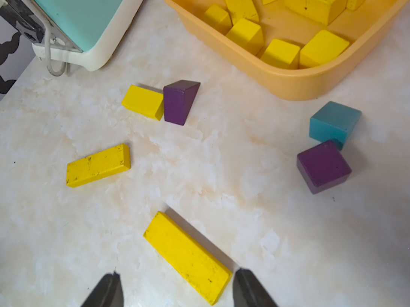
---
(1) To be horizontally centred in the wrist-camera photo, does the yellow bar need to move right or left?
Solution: right
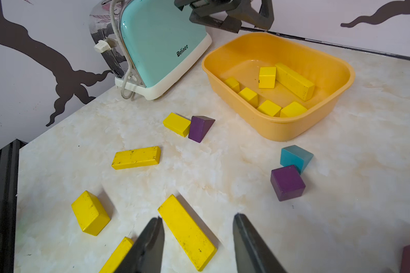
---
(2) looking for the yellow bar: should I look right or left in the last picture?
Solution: left
